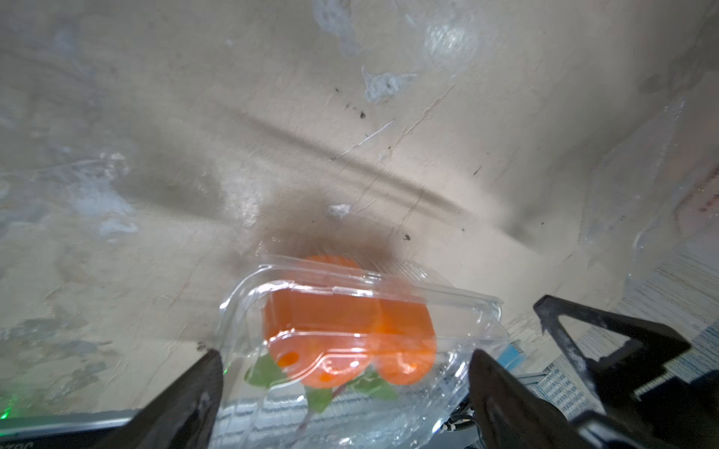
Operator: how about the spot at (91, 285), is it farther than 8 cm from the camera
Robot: Yep
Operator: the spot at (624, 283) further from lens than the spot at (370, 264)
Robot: Yep
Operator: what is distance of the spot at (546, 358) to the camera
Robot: 53.0 cm
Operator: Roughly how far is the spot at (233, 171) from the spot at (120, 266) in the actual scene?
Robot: 7.1 cm
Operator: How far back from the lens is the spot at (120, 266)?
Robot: 12.2 cm
